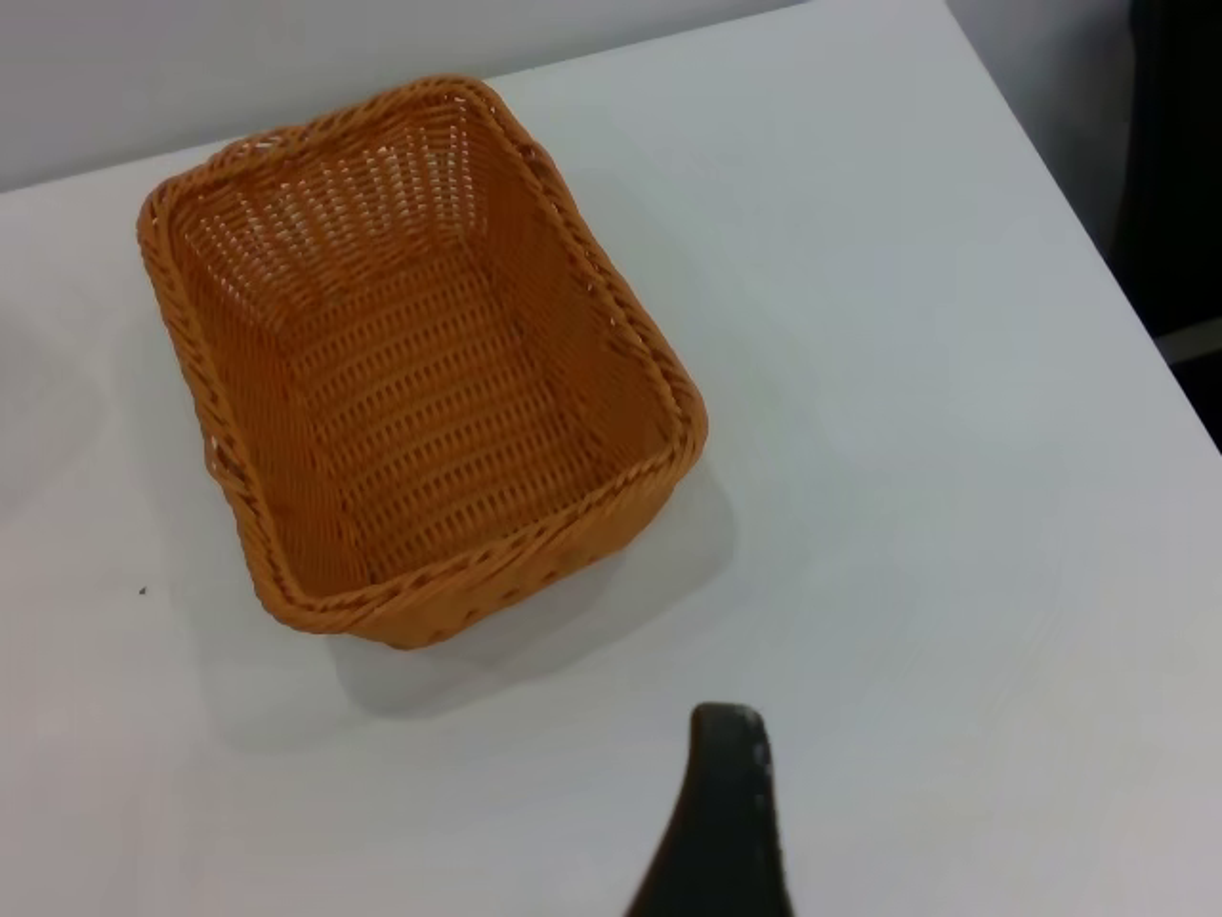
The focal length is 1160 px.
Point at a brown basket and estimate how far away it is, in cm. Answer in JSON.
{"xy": [447, 411], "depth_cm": 59.7}
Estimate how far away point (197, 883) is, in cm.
48.7
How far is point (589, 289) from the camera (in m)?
0.53
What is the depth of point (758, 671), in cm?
50.9
